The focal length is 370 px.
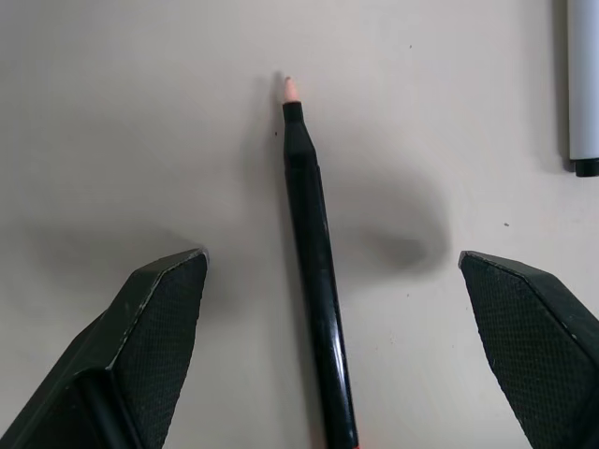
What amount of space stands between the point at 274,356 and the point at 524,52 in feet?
0.38

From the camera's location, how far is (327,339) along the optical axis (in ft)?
0.35

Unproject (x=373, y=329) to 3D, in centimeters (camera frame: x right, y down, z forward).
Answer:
(2.2, 3.1, 11.0)

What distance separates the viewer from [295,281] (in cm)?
10.8

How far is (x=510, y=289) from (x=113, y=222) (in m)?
0.10

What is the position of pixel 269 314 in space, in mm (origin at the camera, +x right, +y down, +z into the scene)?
(-9, 26, 108)

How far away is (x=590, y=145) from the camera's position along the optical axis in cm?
10.5

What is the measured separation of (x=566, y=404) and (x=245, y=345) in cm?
7.8

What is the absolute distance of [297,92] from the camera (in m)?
0.10

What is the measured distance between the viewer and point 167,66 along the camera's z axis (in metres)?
0.10

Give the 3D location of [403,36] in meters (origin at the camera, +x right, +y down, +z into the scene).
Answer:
(0.028, -0.053, 0.100)

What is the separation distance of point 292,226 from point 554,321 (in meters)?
0.07

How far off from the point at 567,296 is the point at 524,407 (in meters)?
0.03

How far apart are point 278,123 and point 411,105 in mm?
38

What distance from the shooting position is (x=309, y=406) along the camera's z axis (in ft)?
0.37

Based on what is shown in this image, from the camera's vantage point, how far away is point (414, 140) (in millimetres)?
104

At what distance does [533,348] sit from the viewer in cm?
6.9

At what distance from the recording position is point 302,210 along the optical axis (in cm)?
10.0
